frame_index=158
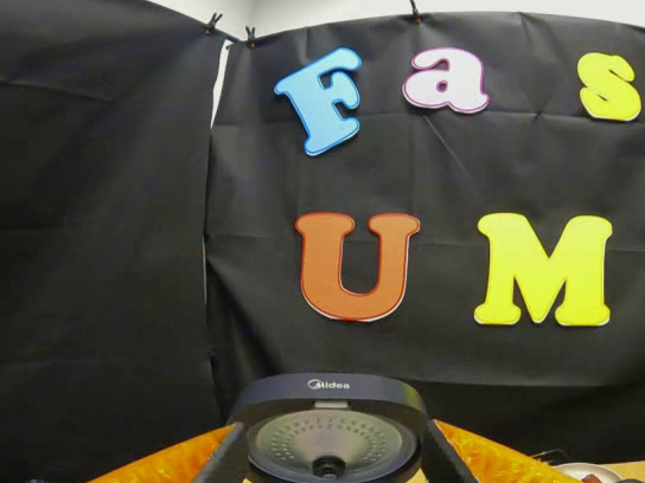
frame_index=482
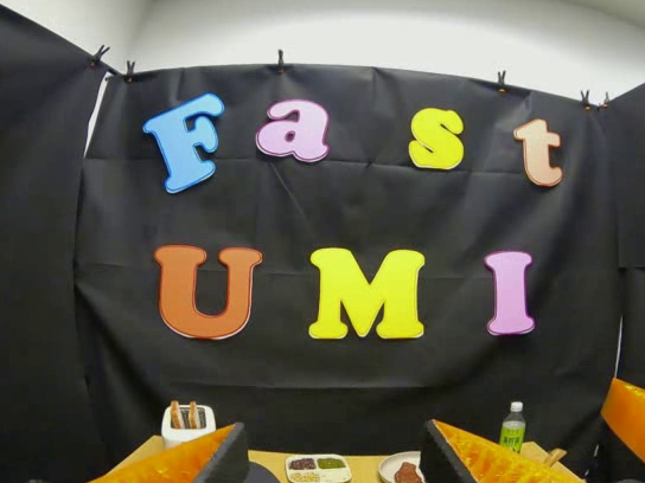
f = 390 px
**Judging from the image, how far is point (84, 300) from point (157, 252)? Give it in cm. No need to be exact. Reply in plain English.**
Point (84, 300) and point (157, 252) are 29 centimeters apart.

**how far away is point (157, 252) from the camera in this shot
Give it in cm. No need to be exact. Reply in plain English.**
From the lens, point (157, 252) is about 105 centimeters away.

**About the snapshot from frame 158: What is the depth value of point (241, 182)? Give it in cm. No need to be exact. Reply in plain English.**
Point (241, 182) lies at roughly 105 centimeters from the camera.

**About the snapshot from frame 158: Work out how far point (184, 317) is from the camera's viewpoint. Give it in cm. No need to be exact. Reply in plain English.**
Measured from the camera, point (184, 317) is 97 centimeters away.

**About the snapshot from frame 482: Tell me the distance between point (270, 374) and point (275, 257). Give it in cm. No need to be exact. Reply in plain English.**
Point (275, 257) lies at a distance from point (270, 374) of about 39 centimeters.

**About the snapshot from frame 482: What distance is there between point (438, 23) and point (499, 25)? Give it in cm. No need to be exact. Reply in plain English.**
The direct distance between point (438, 23) and point (499, 25) works out to 30 centimeters.

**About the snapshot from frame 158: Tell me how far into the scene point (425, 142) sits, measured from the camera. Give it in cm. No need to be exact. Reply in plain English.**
The scene depth at point (425, 142) is 91 centimeters.

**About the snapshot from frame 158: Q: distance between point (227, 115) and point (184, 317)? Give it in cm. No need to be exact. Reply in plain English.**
From point (227, 115) to point (184, 317) it is 69 centimeters.

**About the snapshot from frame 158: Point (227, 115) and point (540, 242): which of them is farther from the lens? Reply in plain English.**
Between point (540, 242) and point (227, 115), the one that lies farther from the camera is point (227, 115).

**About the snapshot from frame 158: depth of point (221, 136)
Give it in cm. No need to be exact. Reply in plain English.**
Looking through the camera, point (221, 136) is about 108 centimeters away.

